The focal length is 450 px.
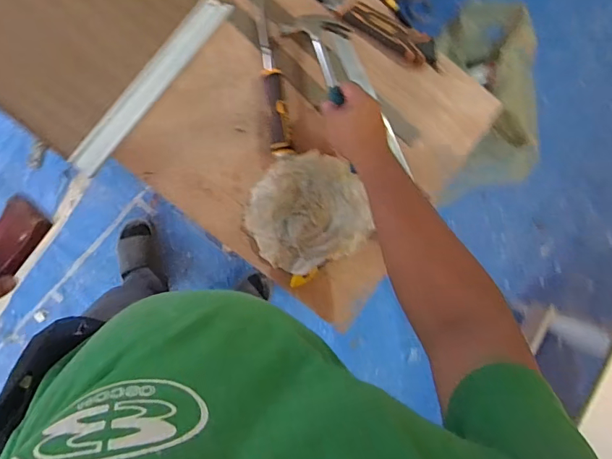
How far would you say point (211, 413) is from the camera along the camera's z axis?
0.264 m

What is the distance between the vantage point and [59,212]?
1.284 meters

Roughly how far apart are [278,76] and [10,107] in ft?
1.191

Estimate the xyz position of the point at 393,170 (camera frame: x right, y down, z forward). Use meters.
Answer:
(0.101, -0.070, 0.530)

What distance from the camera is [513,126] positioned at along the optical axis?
0.959m

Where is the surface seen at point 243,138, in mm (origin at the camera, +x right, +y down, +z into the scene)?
(-93, -136, 653)

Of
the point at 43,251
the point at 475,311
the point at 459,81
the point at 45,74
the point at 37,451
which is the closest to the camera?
the point at 37,451

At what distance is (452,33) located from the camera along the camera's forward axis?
928 mm

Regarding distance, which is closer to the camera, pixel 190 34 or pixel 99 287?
pixel 190 34

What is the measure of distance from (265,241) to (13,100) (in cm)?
38.5

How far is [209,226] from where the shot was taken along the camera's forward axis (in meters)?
0.646

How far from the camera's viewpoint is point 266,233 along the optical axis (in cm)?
64.7

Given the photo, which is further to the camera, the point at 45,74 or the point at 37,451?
the point at 45,74

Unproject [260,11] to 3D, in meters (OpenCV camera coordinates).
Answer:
(-0.067, -0.325, 0.643)

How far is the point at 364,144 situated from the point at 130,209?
0.967 metres

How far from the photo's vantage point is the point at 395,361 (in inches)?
26.84

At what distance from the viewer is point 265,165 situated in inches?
25.70

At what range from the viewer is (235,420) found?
0.855 feet

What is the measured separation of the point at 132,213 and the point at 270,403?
45.04 inches

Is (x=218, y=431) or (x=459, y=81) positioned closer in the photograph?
(x=218, y=431)

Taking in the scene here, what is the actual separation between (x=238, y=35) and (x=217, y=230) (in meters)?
0.294

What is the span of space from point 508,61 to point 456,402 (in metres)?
0.743

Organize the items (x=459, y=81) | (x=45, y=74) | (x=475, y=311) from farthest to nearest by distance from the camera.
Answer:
(x=459, y=81) > (x=45, y=74) > (x=475, y=311)
